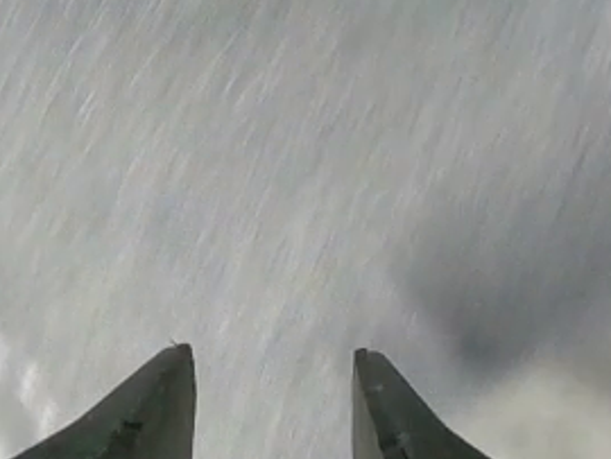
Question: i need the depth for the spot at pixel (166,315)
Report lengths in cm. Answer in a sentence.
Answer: The depth is 22.2 centimetres.

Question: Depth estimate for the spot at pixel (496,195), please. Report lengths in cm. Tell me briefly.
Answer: Close to 15.8 centimetres.

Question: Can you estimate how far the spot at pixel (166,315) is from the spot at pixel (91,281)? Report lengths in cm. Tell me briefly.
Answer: roughly 2.5 centimetres

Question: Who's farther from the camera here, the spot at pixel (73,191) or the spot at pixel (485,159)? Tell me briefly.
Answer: The spot at pixel (73,191), I'd say.

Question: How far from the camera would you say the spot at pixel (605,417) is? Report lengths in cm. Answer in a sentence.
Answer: The camera is 16.9 centimetres from the spot at pixel (605,417).

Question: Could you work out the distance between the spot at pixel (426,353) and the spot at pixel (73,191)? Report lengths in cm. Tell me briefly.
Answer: Estimated: 9.5 centimetres.

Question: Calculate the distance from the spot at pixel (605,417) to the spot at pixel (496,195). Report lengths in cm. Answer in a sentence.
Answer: My estimate is 4.9 centimetres.

